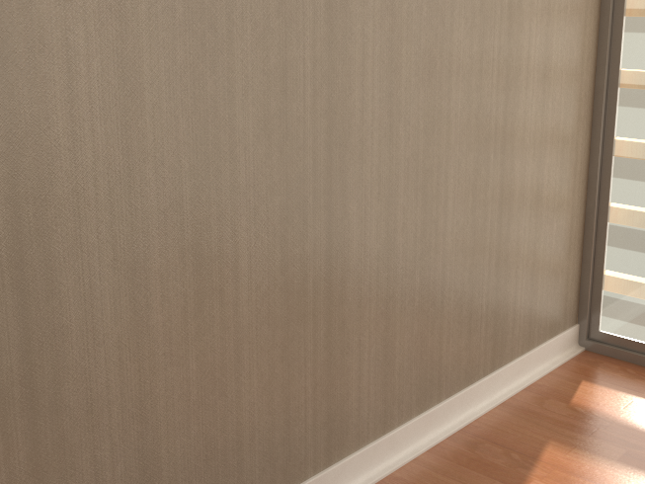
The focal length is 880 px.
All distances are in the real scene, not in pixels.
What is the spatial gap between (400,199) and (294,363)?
66 centimetres

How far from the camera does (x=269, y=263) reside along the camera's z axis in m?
2.50

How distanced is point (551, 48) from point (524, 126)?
349 mm

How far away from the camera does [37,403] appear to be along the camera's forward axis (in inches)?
79.9

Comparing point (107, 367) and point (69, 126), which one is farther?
point (107, 367)

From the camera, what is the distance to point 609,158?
12.7 ft

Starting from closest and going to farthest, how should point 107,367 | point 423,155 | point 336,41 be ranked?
point 107,367 < point 336,41 < point 423,155

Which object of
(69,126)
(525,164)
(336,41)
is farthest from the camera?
(525,164)

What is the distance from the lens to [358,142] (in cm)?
270

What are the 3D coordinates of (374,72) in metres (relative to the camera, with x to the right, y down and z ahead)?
(0.16, -0.52, 2.69)

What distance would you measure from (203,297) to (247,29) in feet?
2.35

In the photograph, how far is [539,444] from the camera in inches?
128

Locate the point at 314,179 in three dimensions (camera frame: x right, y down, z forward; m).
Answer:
(-0.02, -0.19, 2.58)

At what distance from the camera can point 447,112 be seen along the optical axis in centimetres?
302

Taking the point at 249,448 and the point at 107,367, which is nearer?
the point at 107,367

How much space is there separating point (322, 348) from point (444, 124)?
0.89 m

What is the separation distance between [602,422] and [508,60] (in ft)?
4.78

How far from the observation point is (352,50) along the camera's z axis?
8.52 ft

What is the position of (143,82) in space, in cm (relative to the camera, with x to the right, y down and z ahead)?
(-42, -38, 207)

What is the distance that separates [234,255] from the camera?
240 cm

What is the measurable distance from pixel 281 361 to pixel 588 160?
198cm

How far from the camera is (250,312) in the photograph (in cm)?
248

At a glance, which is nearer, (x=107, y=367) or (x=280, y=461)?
(x=107, y=367)
